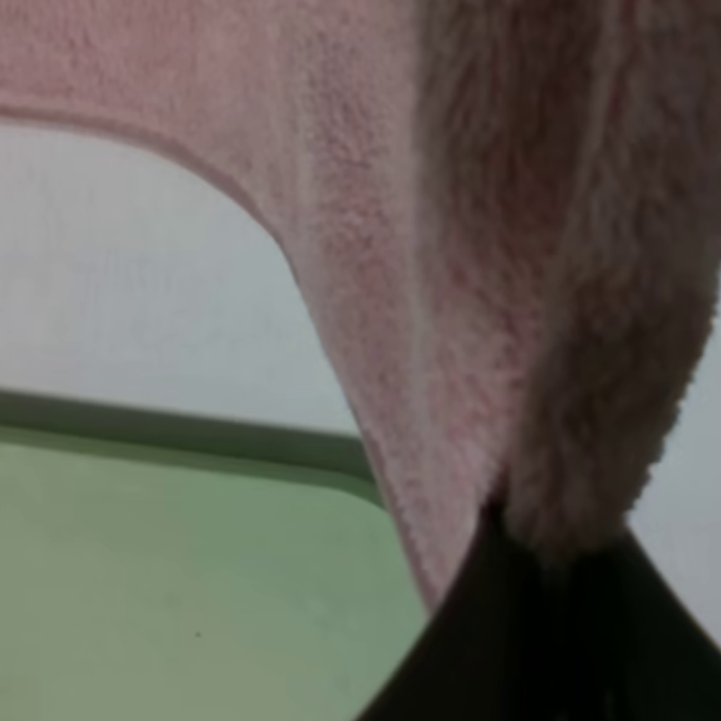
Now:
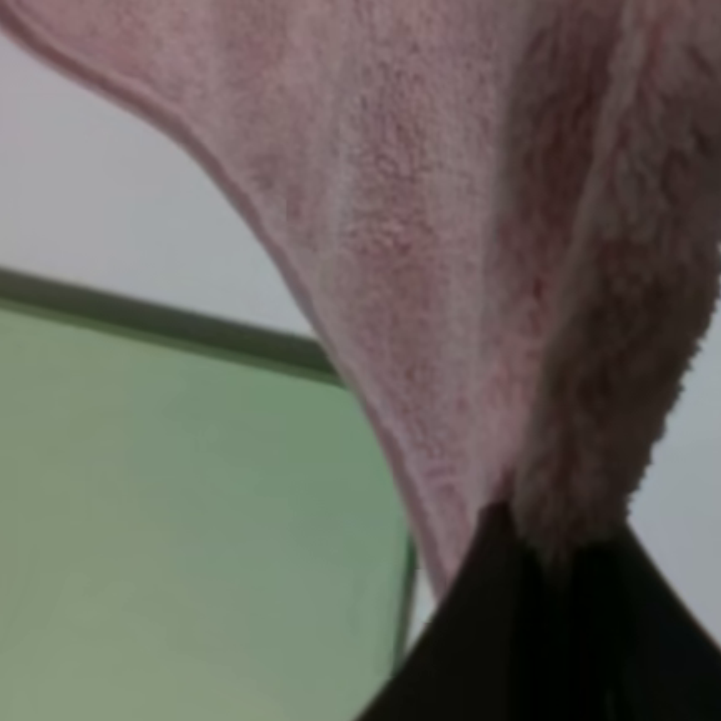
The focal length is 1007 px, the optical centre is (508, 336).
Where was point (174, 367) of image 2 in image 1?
[162, 482]
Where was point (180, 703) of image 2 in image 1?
out of view
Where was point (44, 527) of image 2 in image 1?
[55, 651]
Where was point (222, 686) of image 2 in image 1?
out of view
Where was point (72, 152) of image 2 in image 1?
[3, 263]
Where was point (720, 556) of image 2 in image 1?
out of view
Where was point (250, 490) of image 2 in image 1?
[270, 600]
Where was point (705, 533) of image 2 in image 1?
out of view
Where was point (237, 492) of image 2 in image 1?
[256, 603]
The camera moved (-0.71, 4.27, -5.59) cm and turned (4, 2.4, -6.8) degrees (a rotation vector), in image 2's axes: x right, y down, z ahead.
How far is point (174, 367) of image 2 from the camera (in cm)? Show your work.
In image 1: (162, 482)
Lens distortion: small
Corrected for the turn = (162, 482) rotated by (-4, -2.4, 6.8) degrees = (90, 511)
Shift in y = 511 - 367 = 144 px
Pixels from centre = 511 - 336 = 175 px
Depth = (focal length · move down - pixels from centre · move ahead) / shift = (1007 · 4.27 - 175 · (-5.59)) / 144 = (4299.89 - (-978.25)) / 144 = 5278.14 / 144 = 36.7 cm
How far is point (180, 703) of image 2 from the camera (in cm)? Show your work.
In image 1: out of view, so can't triangulate
Estimated depth ≈ 45.1 cm
